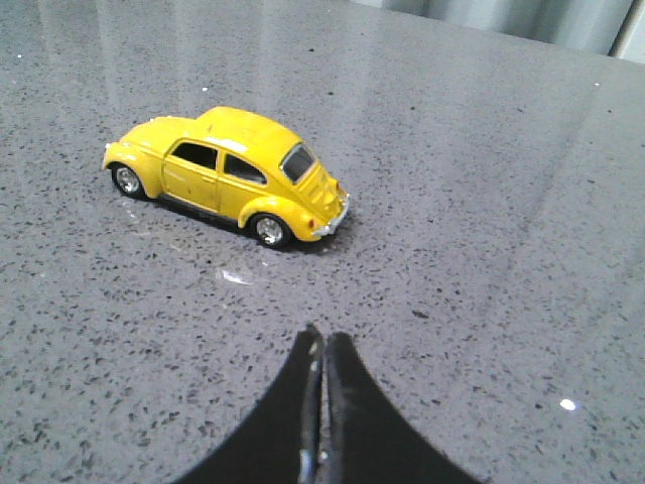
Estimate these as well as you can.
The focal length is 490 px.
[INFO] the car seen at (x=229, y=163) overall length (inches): 4.1
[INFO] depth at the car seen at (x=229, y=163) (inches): 7.9
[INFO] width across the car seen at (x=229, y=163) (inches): 1.8
